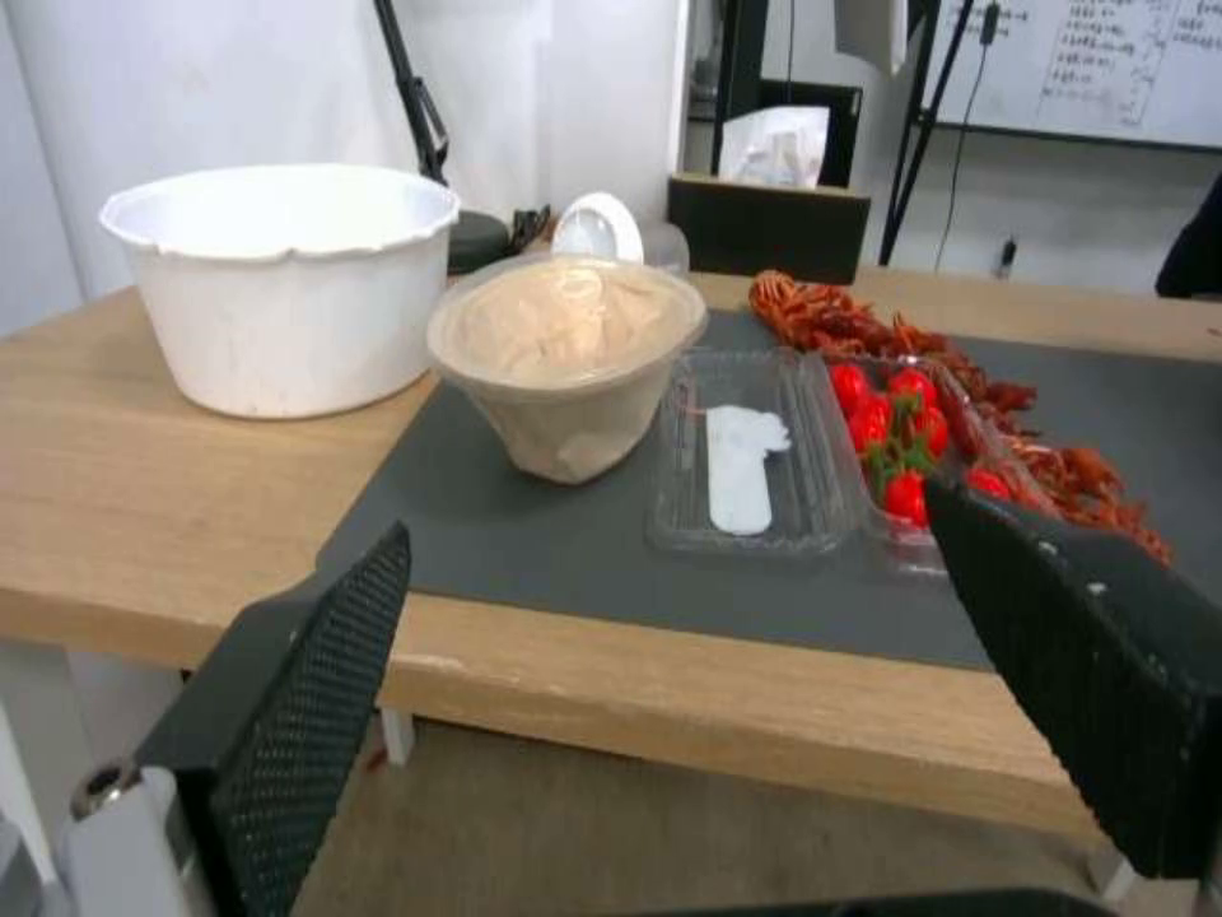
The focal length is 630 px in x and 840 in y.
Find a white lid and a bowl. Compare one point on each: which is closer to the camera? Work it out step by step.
White lid: at (596, 227), depth ≈ 51.9 cm
Bowl: at (561, 345), depth ≈ 43.6 cm
Comparison: 43.6 < 51.9
Closer to the camera: bowl
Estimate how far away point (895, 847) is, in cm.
112.8
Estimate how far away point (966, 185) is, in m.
2.621
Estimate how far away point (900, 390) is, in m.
0.445
